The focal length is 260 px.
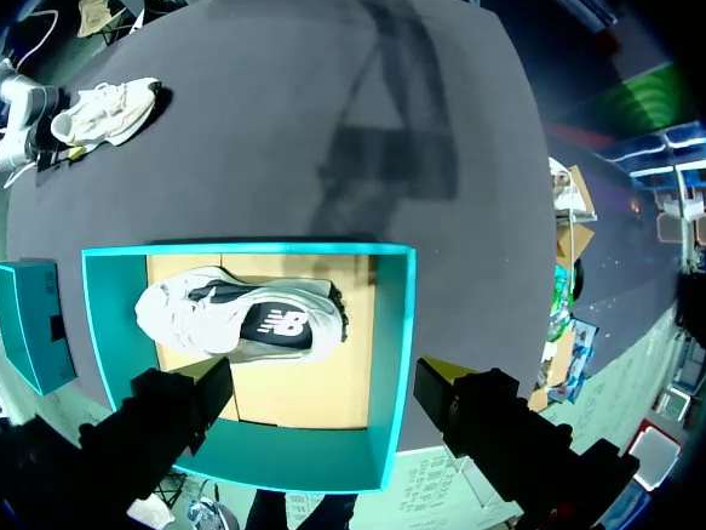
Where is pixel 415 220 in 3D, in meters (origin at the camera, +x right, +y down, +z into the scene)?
(0.088, -0.062, 0.346)

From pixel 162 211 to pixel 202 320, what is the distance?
8.41 inches

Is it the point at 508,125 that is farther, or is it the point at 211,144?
the point at 508,125

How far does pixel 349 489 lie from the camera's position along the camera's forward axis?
230mm

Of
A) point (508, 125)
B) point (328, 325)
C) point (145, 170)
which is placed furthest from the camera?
point (508, 125)

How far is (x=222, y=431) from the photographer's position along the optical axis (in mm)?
304

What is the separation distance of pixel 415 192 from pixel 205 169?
30.8 cm

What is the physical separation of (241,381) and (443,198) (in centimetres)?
40.7

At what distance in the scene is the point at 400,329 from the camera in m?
0.226

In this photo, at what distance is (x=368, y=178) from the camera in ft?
1.103

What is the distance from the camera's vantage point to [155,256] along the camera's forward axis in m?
0.308

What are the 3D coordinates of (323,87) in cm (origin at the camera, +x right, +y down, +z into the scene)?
(-3.9, -26.7, 31.9)

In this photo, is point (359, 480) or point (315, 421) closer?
point (359, 480)

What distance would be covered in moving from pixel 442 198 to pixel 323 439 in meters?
0.403

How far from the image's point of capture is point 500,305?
37.1 cm

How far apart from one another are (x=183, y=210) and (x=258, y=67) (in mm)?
263

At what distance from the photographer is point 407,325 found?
214 millimetres

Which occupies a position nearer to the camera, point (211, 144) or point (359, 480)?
point (359, 480)

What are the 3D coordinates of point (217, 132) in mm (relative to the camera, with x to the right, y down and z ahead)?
(-200, -201, 310)

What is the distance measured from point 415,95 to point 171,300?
0.451 m

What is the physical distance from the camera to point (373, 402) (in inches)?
12.76

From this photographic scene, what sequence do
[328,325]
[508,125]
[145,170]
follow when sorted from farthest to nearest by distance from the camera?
[508,125] > [145,170] > [328,325]

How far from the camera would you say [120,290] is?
0.244 m
